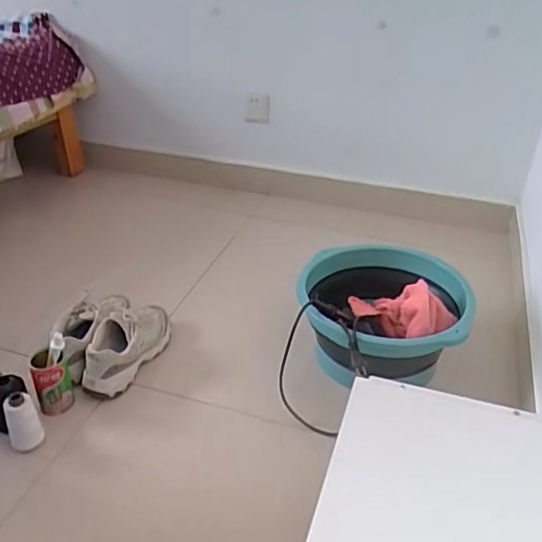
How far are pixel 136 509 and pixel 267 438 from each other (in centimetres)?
25.4

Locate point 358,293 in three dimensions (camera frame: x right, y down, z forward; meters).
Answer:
(0.199, 0.052, 1.296)

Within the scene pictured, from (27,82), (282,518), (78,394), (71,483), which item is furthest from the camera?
(27,82)

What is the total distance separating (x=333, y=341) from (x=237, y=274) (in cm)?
72.9

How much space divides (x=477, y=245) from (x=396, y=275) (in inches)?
21.59

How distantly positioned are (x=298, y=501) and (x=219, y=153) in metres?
1.177

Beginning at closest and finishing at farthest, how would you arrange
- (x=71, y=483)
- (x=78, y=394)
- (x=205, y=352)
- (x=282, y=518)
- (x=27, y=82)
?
(x=282, y=518), (x=71, y=483), (x=78, y=394), (x=205, y=352), (x=27, y=82)

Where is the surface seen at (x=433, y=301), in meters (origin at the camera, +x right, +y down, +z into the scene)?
(0.321, 0.060, 1.122)

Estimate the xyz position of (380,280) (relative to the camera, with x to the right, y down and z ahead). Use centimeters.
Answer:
(24.6, 2.0, 127.6)

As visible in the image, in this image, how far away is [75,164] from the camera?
1867mm

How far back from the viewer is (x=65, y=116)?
1.733m

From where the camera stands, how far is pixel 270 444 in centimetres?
103.6

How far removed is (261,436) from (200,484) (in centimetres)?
14.2

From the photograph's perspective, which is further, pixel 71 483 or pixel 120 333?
pixel 120 333

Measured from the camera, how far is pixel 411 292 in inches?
44.83

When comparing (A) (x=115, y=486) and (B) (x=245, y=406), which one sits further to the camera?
(B) (x=245, y=406)

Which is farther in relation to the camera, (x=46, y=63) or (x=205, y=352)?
(x=46, y=63)

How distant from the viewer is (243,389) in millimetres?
1115

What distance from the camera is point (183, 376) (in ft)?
3.801

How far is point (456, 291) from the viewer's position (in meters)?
1.215

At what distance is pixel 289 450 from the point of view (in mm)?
1025

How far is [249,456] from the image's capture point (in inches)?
40.14

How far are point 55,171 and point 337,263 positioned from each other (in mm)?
1124
